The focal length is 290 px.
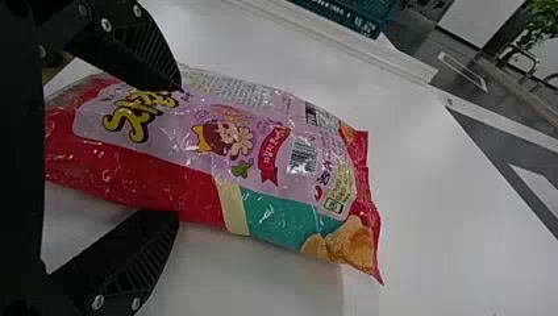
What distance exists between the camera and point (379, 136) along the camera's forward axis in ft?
1.276

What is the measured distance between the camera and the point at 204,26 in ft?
1.403

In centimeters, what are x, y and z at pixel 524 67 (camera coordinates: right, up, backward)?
(621.0, 229.5, -730.6)

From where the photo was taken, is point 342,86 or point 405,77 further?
point 405,77

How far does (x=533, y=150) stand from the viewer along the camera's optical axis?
354.1 centimetres

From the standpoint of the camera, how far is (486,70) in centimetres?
672.1

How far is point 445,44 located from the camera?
7.184 meters

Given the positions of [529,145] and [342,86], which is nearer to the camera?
[342,86]

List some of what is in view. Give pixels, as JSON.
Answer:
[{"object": "bag", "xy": [224, 152]}]

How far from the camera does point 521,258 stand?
1.019 ft

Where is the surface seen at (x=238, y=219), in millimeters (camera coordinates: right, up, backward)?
(-29, -40, -183)

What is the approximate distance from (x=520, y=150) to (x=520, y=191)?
1169mm

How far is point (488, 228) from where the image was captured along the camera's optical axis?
0.329 meters

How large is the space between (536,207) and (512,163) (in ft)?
2.196

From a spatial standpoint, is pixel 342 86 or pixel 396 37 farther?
pixel 396 37

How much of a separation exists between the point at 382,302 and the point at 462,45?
396.62 inches

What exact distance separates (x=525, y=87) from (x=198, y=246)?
8.381 meters

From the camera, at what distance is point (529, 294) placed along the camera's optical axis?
0.272 meters
